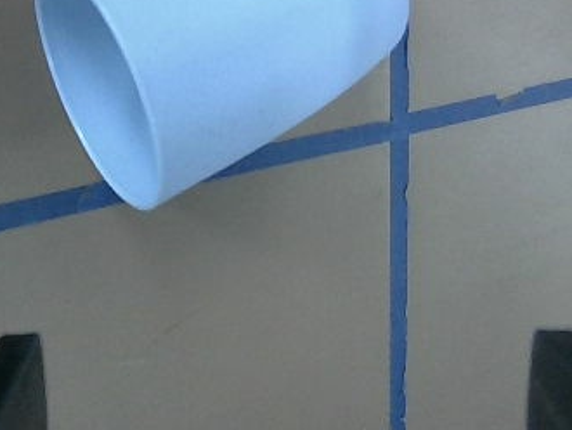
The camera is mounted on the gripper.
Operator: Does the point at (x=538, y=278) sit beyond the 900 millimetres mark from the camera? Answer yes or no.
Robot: No
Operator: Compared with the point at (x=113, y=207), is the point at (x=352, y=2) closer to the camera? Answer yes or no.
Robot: Yes
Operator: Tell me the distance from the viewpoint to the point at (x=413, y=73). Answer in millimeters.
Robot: 349 millimetres from the camera.
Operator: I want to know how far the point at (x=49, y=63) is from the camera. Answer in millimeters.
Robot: The point at (x=49, y=63) sits about 262 millimetres away.
